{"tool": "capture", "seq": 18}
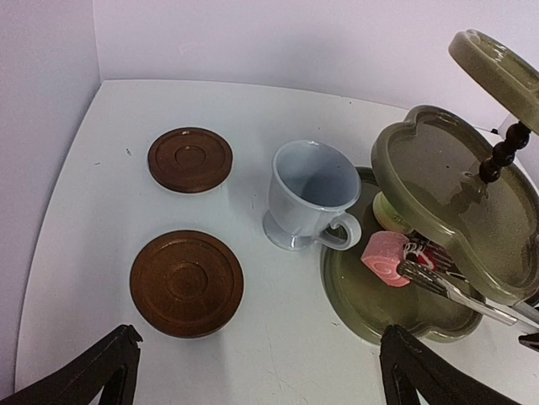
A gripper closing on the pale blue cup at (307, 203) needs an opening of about 84 mm.
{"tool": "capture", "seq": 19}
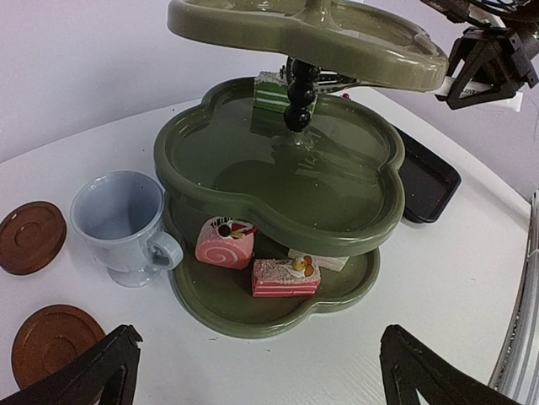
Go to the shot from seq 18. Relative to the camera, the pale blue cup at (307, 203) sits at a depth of 235 mm.
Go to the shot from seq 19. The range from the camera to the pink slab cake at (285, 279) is 268 mm.
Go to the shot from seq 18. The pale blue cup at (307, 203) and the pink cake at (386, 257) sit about 112 mm from each other.
